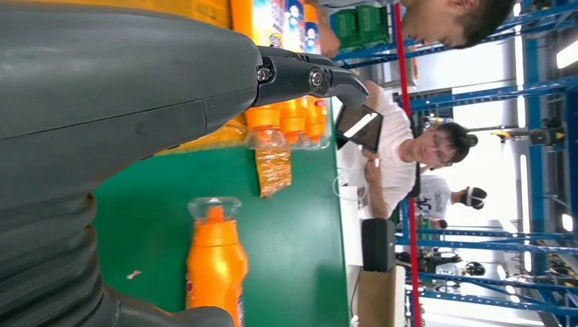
Does the spot at (103, 195) sit beyond the 20 centimeters mark from the camera? Reply YES or NO. Answer: YES.
